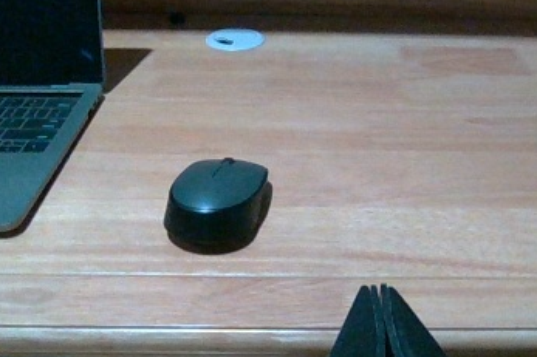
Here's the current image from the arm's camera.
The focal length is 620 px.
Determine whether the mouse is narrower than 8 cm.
Yes.
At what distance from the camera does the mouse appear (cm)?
38.3
